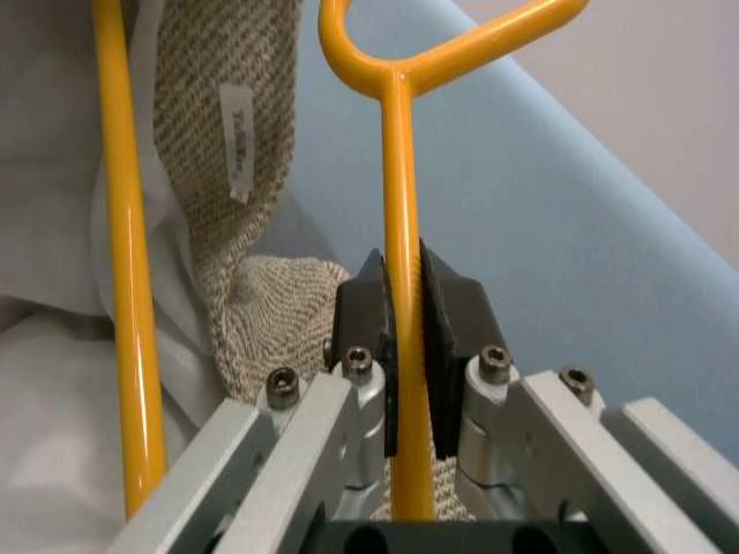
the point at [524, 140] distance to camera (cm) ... 55.4
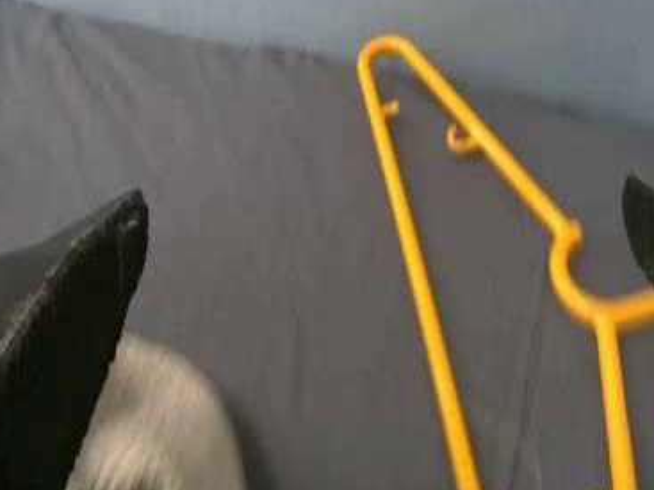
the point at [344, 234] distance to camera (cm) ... 41.2
